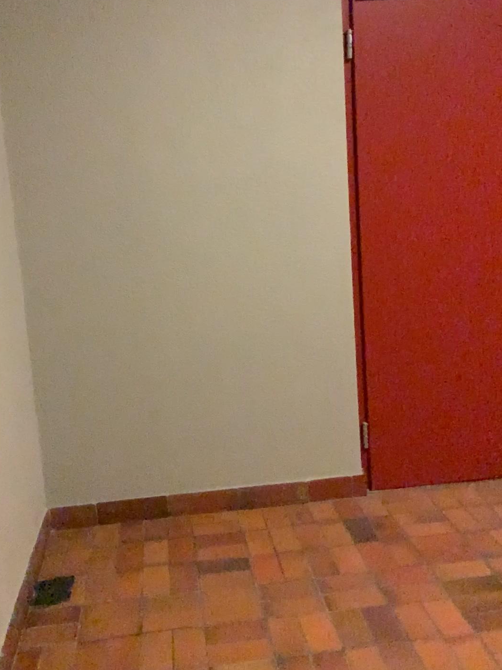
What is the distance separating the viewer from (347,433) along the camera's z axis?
131 inches

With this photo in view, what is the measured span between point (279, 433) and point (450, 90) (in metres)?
1.60

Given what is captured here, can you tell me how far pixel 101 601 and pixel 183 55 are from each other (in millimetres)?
2033

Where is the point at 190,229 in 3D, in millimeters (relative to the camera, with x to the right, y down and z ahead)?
(-246, -426, 3048)

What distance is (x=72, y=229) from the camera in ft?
9.81

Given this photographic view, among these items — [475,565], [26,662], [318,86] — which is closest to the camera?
[26,662]

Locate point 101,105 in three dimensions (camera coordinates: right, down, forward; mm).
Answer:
(-587, -900, 2897)

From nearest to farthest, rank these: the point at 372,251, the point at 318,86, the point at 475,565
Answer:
1. the point at 475,565
2. the point at 318,86
3. the point at 372,251

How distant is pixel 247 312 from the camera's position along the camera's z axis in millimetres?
3148

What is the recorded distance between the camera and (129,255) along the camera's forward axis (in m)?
3.04

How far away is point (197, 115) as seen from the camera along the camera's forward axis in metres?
2.95

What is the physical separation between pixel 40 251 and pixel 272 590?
5.07 ft

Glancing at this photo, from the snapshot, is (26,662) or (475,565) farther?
(475,565)

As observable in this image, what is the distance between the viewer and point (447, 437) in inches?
135

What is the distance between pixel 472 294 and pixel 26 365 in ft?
6.21

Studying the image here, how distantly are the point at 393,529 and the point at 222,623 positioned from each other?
2.86 feet

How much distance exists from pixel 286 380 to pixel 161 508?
762 millimetres

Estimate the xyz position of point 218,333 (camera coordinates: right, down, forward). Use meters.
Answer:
(-0.13, -0.01, 3.15)

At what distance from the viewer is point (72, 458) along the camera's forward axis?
3.18 metres

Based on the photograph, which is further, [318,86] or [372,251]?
[372,251]

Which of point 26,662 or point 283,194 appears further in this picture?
point 283,194

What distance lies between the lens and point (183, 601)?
2.62 m

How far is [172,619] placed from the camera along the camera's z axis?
8.26 ft
